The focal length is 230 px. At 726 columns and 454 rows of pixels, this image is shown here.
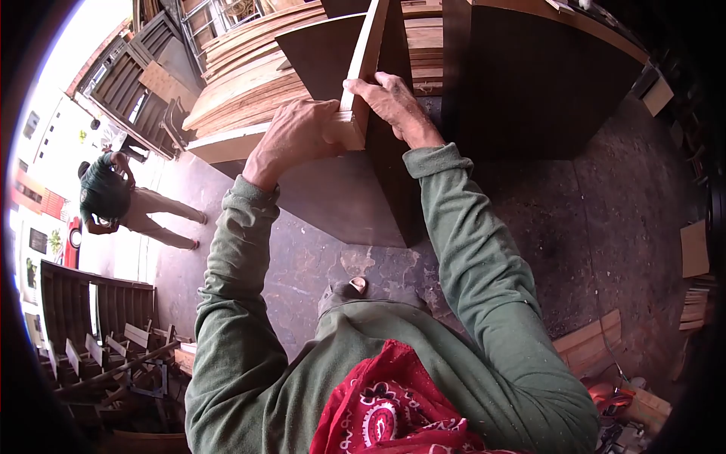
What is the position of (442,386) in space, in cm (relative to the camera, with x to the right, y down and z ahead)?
(7.0, 15.7, 17.4)

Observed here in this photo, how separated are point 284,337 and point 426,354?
152.1 cm

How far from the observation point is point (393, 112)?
0.27m

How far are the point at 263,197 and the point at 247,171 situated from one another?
4.5cm

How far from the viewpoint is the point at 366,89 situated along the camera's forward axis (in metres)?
0.27

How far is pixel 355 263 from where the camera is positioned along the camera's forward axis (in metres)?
1.43

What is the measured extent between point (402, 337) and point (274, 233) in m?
1.51

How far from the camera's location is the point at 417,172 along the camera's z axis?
295 millimetres

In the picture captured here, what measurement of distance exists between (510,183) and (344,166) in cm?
144.4

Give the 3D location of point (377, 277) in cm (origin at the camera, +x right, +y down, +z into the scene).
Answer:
(4.9, 33.6, 138.6)

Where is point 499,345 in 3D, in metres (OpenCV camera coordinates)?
(0.143, 0.135, 0.201)

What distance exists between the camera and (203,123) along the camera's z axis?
6.529 ft

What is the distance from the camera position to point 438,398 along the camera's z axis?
14.4cm

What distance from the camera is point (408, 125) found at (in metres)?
0.27

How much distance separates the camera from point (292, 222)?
1604mm

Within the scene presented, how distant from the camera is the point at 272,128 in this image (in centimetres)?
27.3
